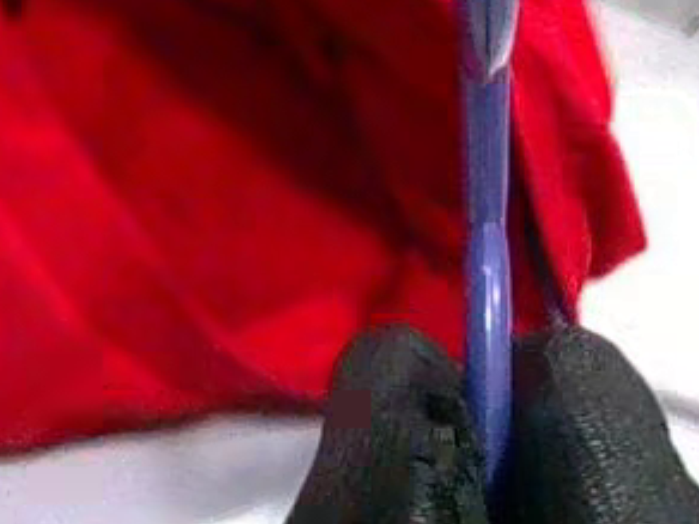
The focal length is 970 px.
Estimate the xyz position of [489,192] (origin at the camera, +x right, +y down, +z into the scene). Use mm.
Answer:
(12, -6, 85)

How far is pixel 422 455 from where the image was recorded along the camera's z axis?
6.9cm

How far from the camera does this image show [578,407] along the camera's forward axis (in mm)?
74

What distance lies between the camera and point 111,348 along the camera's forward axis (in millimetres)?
198

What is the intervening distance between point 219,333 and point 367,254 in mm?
65

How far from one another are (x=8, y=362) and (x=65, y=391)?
0.040 feet

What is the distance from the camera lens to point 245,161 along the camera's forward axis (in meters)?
0.256

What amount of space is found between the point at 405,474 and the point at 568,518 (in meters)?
0.012

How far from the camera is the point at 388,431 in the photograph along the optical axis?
0.072 metres

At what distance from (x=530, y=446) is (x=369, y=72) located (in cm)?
18.1

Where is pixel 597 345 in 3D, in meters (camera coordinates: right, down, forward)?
(0.022, 0.008, 0.085)

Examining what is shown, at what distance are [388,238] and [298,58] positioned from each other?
0.174 ft

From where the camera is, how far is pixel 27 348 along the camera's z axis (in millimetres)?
190

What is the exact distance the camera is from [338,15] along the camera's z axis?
23.2 centimetres

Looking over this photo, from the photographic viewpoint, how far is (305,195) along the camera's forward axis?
10.07 inches

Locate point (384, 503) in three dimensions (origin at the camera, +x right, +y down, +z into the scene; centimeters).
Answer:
(0.2, 1.6, 6.4)

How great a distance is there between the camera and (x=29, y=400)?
0.621ft
